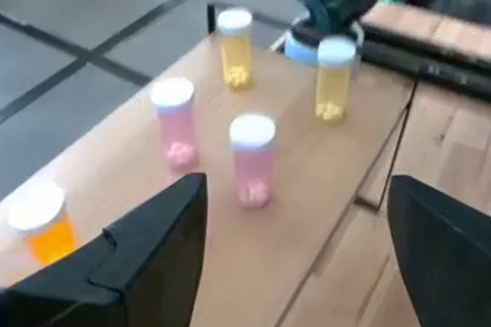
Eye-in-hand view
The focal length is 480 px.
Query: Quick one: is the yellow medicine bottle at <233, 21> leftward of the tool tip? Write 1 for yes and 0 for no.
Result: 1
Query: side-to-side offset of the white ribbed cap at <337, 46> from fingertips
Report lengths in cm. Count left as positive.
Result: -4.4
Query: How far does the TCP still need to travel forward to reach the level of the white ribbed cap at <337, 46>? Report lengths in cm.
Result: 25.2
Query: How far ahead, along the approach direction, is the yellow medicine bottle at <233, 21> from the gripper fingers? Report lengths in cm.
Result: 28.1
